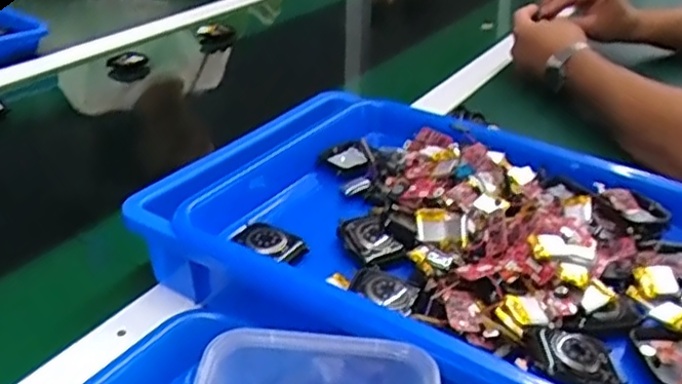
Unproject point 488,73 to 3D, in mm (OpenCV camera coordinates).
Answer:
(178, -142, 814)

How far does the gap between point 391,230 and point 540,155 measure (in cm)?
15.1

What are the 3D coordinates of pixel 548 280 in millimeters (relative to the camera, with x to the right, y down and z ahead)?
(113, 49, 371)

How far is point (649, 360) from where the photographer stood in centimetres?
34.7

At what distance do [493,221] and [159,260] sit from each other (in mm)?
211

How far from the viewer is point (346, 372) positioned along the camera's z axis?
375 millimetres

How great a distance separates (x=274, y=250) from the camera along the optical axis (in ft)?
1.342

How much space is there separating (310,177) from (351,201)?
0.174 ft

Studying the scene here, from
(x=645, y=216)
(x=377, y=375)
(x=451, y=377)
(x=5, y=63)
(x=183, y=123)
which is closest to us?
(x=451, y=377)

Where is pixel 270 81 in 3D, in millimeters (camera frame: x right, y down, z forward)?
(-162, -253, 1553)

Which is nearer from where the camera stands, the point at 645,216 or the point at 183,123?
the point at 645,216

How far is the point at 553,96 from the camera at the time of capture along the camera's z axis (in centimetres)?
75.9

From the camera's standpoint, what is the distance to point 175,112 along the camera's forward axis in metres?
1.388

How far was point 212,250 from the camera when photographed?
1.294 feet

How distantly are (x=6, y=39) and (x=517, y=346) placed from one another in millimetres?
704

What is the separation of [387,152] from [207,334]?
19.9 cm

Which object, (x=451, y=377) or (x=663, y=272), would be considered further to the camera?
(x=663, y=272)

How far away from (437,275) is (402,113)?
0.202 meters

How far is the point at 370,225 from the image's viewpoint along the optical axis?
425 millimetres

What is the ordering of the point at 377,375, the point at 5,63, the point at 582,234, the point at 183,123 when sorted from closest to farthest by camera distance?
1. the point at 377,375
2. the point at 582,234
3. the point at 5,63
4. the point at 183,123

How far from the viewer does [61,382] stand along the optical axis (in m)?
0.377

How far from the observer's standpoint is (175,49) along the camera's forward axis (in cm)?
138.8

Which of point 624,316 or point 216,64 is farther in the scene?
point 216,64
